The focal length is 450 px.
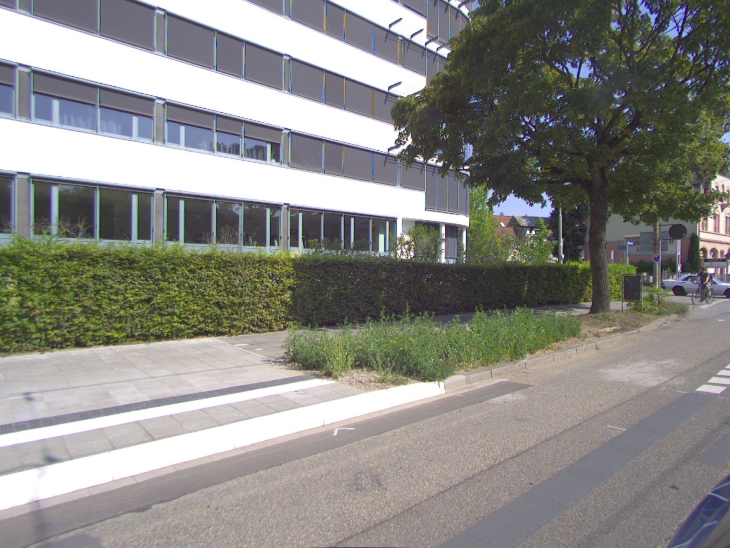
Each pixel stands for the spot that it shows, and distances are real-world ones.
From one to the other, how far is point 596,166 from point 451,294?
536 cm

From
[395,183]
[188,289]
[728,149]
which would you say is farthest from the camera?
[395,183]

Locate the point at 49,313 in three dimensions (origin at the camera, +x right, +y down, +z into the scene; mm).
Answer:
(-5179, 631, 7381)

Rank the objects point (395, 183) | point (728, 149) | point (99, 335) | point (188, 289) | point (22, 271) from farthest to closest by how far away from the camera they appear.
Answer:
point (395, 183), point (728, 149), point (188, 289), point (99, 335), point (22, 271)

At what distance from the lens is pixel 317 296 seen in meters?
10.9

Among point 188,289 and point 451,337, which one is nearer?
point 451,337

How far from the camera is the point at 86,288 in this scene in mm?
7672

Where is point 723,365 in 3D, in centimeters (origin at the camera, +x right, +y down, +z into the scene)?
(580, 142, 742)

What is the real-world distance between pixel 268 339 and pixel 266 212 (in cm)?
1425

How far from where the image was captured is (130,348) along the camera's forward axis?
778 centimetres

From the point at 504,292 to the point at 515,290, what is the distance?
2.44 feet

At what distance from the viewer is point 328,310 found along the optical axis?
10978 millimetres

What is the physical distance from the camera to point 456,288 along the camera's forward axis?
14.3 meters

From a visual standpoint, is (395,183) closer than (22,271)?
No

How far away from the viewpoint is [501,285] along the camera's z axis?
15814 millimetres

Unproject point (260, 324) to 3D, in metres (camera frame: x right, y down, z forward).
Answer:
(-2.32, 1.07, 10.00)

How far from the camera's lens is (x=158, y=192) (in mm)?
15951

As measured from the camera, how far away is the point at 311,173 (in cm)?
2011

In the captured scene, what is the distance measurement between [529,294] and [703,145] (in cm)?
696

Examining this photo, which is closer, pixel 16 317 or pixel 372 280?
pixel 16 317

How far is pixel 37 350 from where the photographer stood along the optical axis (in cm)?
730

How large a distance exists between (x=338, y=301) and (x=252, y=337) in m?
2.66

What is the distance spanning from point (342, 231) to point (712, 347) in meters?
14.9
